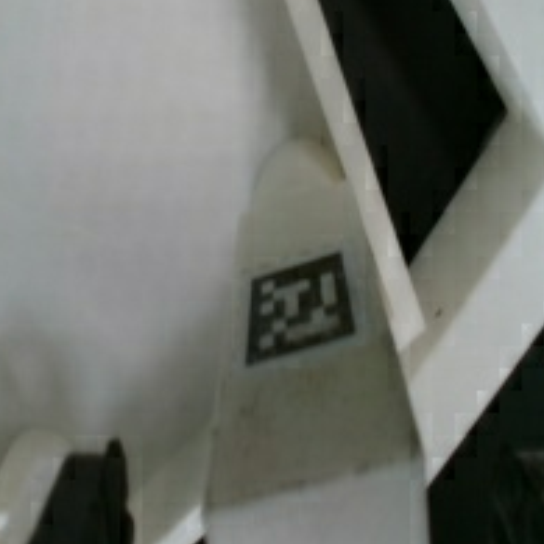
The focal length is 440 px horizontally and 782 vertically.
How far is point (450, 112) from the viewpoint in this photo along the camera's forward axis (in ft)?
0.437

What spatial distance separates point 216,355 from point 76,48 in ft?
0.230

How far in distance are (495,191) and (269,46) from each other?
0.229ft

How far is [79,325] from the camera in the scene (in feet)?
0.504

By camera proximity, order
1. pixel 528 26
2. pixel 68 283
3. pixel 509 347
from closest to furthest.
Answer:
pixel 528 26 < pixel 509 347 < pixel 68 283

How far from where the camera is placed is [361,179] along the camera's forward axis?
11.9 cm

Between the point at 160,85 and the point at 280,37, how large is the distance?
37 mm

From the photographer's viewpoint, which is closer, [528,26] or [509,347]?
[528,26]

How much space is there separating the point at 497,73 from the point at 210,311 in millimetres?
97

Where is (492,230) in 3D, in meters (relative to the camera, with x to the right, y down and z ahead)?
(0.062, -0.007, 0.123)

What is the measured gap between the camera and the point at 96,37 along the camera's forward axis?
13.0cm

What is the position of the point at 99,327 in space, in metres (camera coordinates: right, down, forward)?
(-0.060, 0.011, 0.154)

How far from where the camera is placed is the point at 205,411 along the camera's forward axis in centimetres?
16.1

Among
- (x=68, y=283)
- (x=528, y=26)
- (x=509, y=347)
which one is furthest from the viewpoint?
(x=68, y=283)

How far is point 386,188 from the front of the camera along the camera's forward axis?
140 millimetres

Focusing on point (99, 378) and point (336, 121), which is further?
point (99, 378)

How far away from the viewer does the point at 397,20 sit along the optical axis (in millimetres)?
127

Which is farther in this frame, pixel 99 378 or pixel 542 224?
pixel 99 378

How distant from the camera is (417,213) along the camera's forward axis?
0.465 ft

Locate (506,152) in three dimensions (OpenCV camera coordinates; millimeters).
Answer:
(68, -20, 126)

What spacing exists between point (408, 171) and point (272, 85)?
4.6 cm

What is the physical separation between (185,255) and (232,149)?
0.026 meters

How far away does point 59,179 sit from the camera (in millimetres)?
141
